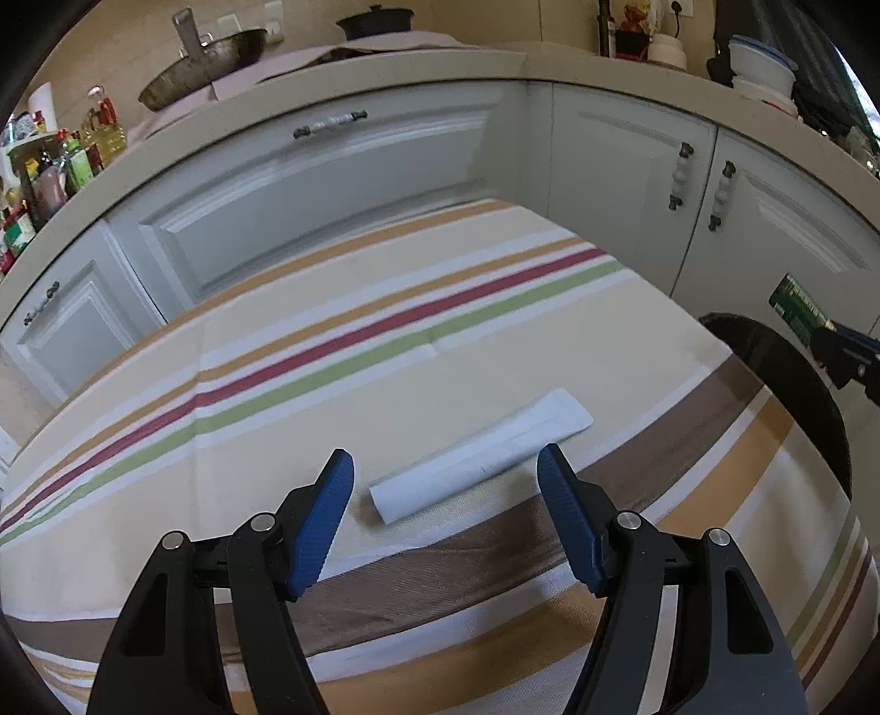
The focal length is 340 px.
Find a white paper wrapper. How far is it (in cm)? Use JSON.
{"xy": [480, 457], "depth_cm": 12.2}
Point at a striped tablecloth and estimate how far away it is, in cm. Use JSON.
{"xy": [330, 341], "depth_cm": 18.4}
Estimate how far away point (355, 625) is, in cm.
9.0
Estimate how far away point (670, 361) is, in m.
0.152
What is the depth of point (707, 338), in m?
0.159
